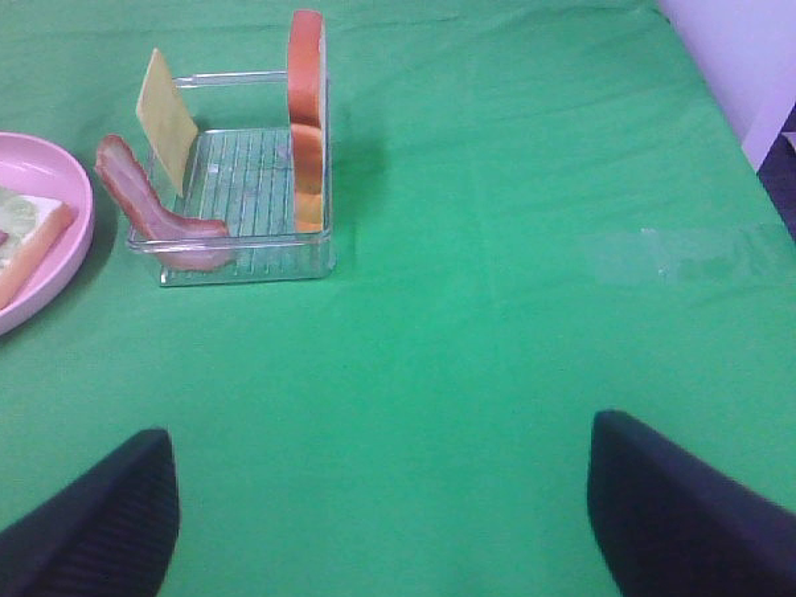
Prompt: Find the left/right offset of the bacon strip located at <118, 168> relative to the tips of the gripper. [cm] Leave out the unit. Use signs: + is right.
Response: -15.5

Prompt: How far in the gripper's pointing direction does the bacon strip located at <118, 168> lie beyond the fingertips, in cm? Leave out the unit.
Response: 32.4

